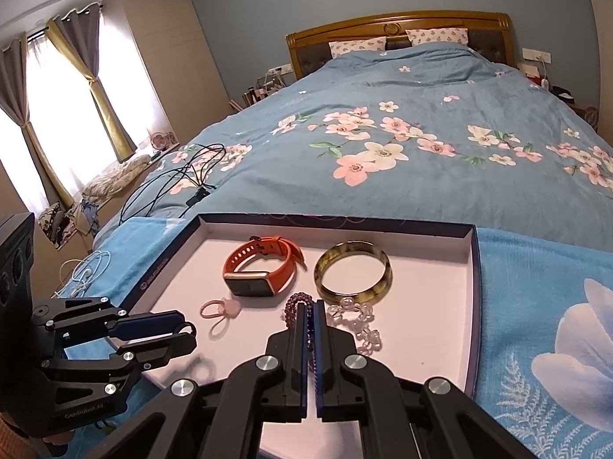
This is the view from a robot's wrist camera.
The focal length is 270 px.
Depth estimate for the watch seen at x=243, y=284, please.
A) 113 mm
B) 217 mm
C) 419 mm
B
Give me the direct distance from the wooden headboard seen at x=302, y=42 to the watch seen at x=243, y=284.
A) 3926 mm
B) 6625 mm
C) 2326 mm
C
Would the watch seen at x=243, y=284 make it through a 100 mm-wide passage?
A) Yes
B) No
A
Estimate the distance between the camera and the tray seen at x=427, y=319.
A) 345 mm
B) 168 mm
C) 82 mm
B
